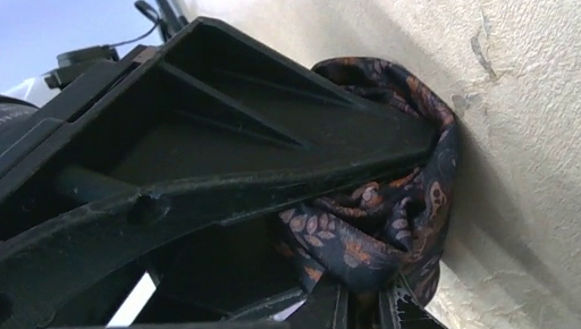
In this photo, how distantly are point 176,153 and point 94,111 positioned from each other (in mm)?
22

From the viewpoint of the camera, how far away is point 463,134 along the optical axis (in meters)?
0.134

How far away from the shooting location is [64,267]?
113 mm

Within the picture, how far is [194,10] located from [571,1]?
438 millimetres

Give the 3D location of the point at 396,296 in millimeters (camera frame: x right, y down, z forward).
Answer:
(24, 30, 109)

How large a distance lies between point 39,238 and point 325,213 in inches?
2.44

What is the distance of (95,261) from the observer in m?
0.118

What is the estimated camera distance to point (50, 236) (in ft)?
0.358

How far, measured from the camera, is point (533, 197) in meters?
0.115

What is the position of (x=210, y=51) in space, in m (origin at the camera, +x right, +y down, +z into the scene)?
(-0.024, -0.035, 0.156)

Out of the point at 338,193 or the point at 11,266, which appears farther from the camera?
the point at 338,193

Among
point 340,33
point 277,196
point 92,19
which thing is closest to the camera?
point 277,196

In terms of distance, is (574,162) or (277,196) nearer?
(574,162)

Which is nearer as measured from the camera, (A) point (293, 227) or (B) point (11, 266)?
(B) point (11, 266)

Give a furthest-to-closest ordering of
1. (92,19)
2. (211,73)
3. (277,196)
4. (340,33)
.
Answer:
(92,19)
(340,33)
(211,73)
(277,196)

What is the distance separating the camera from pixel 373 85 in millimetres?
151

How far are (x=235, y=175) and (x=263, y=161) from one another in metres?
0.011

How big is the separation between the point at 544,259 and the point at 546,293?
0.039 feet

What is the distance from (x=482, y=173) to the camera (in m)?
0.132

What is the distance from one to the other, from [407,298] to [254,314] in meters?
0.067

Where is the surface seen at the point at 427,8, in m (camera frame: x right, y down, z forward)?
(0.036, -0.042, 0.127)

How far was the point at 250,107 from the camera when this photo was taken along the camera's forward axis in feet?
0.485

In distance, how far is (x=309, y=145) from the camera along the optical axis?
5.32 inches
